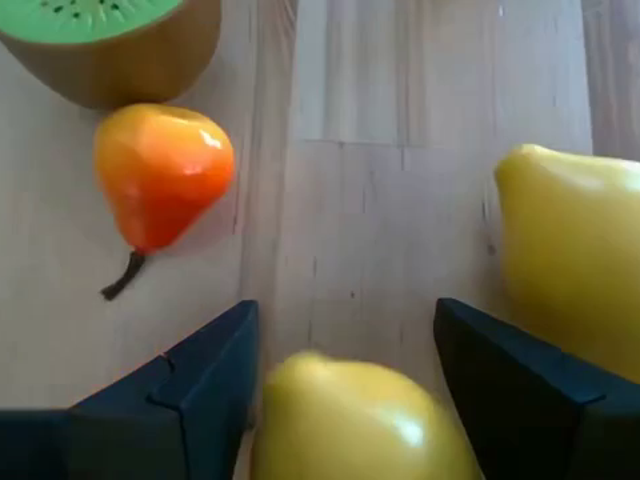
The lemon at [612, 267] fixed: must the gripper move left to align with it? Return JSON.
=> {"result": false}
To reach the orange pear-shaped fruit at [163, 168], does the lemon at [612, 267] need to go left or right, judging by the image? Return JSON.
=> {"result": "left"}
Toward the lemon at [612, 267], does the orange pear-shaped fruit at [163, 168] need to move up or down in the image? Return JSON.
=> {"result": "down"}
